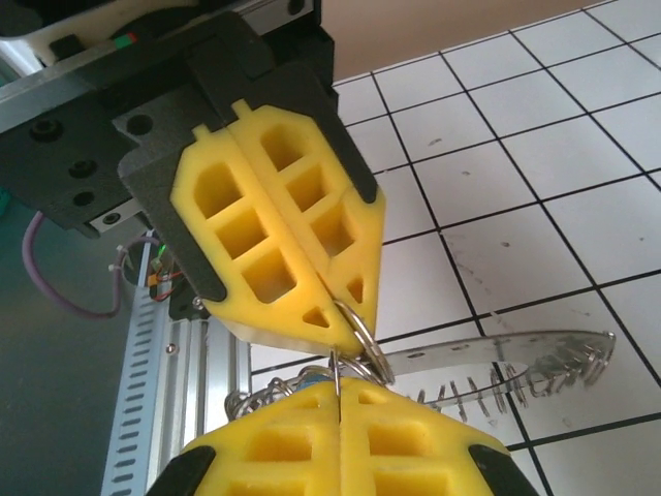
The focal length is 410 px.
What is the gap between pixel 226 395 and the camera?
350 millimetres

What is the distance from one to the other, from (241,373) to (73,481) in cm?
16.1

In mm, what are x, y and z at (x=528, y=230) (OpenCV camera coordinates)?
(184, -20, 376)

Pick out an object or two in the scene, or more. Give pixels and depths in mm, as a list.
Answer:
- plate [496,357]: 316 mm

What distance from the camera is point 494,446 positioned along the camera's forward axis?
2.45 inches

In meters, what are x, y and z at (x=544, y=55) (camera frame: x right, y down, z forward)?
(0.276, -0.254, 0.520)

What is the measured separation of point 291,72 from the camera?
100 millimetres

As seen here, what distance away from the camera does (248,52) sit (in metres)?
0.10

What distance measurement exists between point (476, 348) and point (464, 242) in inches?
4.26

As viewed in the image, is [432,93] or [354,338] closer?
[354,338]

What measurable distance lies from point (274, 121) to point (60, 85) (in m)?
0.05

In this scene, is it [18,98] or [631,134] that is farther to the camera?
[631,134]

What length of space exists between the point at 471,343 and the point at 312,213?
10.34 inches

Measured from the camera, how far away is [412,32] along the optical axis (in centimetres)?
61.4

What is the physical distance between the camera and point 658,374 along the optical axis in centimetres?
28.5

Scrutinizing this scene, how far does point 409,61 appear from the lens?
0.58 metres

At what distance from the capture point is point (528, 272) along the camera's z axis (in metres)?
0.35

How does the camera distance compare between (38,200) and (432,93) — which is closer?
(38,200)
